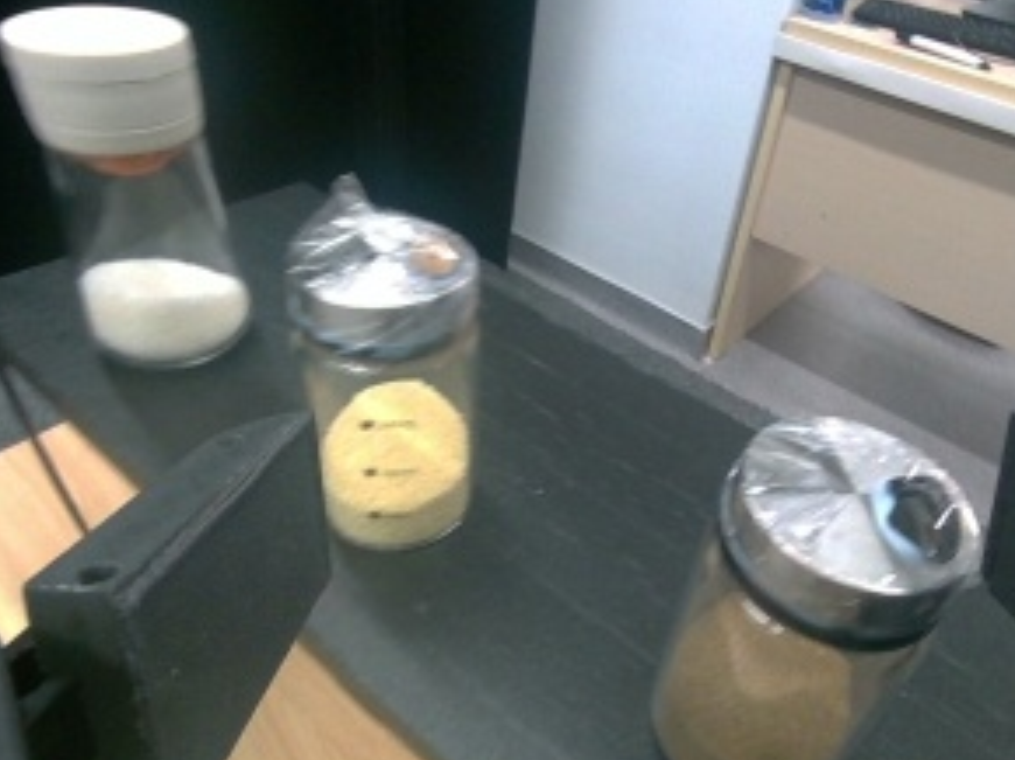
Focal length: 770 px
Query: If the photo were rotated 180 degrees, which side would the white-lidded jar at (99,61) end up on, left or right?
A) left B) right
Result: B
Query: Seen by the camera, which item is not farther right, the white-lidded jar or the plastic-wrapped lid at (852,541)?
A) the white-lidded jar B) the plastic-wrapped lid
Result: A
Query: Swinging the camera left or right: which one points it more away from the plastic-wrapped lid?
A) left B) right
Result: A
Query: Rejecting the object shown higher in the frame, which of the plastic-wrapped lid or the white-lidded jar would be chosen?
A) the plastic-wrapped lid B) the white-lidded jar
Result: A
